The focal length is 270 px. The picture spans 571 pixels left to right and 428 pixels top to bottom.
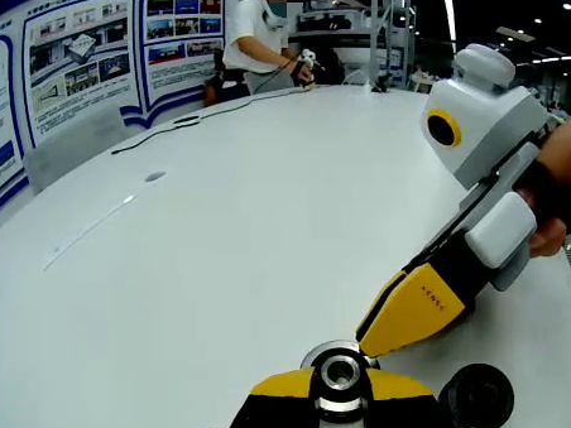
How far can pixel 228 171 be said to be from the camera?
0.40 metres

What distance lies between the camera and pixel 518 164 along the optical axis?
90 mm

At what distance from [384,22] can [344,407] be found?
122.99 inches

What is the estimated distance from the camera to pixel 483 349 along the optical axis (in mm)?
119

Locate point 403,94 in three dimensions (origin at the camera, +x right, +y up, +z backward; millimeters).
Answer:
(600, 670, -1241)

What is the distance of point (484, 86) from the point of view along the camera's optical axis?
0.12 m

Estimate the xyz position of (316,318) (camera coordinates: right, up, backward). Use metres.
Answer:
(0.019, -0.069, -0.166)

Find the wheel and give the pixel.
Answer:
(339, 378)

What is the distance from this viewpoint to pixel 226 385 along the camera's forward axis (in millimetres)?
130

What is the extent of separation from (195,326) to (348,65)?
2630 mm

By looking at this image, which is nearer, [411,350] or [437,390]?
[437,390]

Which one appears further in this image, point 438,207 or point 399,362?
point 438,207

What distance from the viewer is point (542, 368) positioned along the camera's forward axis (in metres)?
0.09

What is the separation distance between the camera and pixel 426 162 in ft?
1.25

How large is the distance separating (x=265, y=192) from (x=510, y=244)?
27.3 cm

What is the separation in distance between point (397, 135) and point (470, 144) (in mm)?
425

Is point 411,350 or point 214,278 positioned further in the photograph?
point 214,278

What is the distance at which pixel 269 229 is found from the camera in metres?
0.26
